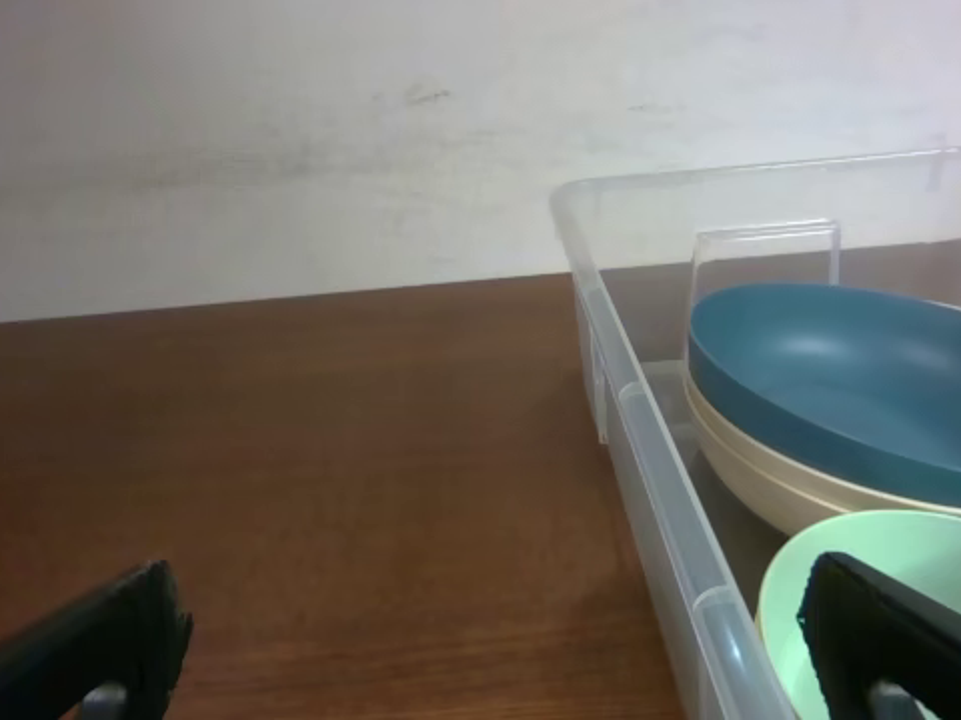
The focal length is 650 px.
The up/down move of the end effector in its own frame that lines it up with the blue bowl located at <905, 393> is 10.5 centimeters down.
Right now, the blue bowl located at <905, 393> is 35.7 centimeters from the gripper tips.
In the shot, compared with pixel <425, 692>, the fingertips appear higher.
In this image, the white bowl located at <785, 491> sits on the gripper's right.
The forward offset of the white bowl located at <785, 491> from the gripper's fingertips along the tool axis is 14.7 centimeters.
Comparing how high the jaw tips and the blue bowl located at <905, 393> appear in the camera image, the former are lower.
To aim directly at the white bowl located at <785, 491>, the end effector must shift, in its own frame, down.
